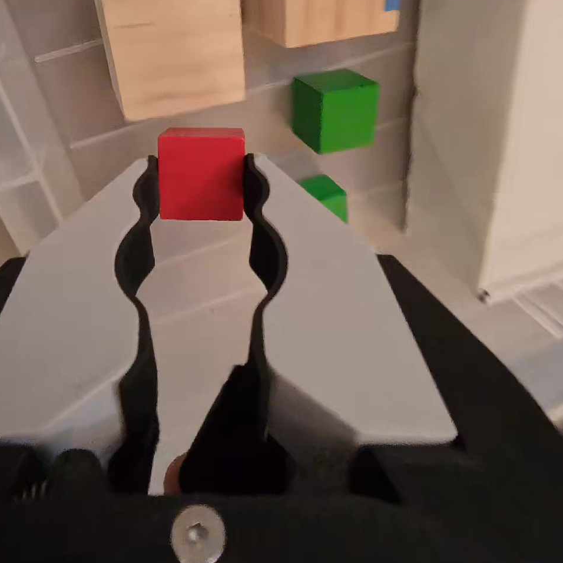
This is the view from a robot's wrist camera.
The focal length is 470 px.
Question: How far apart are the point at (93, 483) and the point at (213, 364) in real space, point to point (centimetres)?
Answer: approx. 22.1 centimetres

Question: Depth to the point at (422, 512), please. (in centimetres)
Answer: approx. 6.3 centimetres

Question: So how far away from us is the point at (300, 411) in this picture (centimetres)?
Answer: approx. 7.4 centimetres

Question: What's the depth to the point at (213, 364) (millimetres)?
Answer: approx. 277 millimetres

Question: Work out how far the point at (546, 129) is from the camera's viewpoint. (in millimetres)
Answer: approx. 183 millimetres

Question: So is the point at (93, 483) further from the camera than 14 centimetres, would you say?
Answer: no

